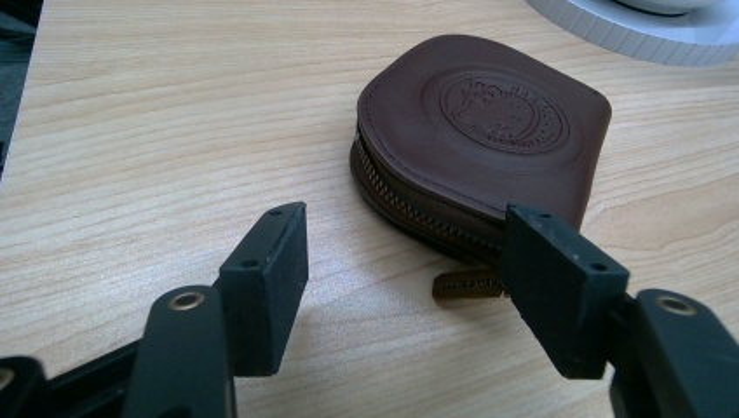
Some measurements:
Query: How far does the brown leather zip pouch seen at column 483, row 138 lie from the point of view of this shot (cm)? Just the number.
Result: 13.0
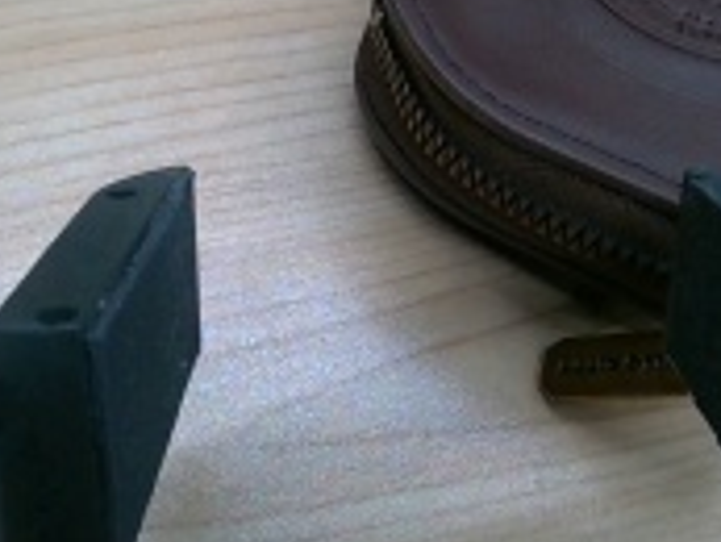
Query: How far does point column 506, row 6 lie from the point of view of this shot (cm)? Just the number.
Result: 13.0
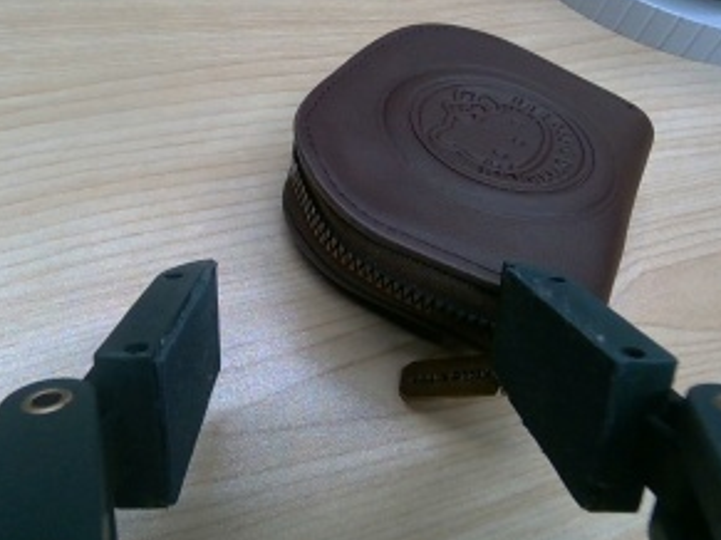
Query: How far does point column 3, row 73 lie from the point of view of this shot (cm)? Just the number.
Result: 16.3
